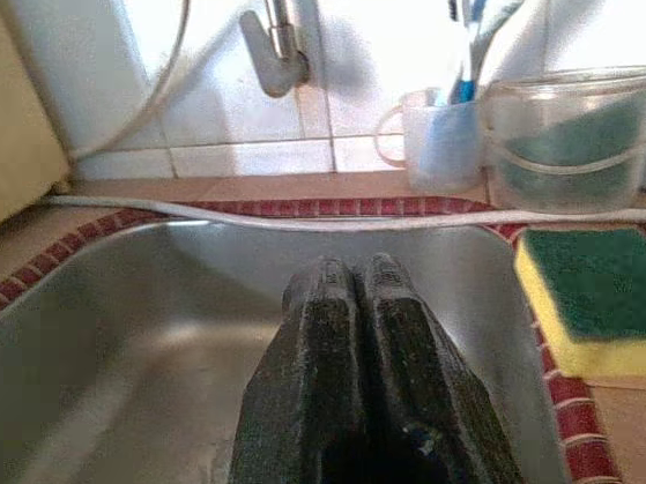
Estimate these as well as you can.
How far away from the viewer does the point at 421,228 sit? [m]
Around 0.388 meters.
From where this photo was taken, how far away is the point at 643,409? [m]
0.204 meters or so.
Measured from the camera, is the point at 34,434 farther than the point at 58,176? (Y/N)
N.
depth from camera for the point at 225,5
[m]
Its depth is about 0.425 meters.
If you measured from the camera, would the point at 341,12 or the point at 511,300 be closer?
the point at 511,300
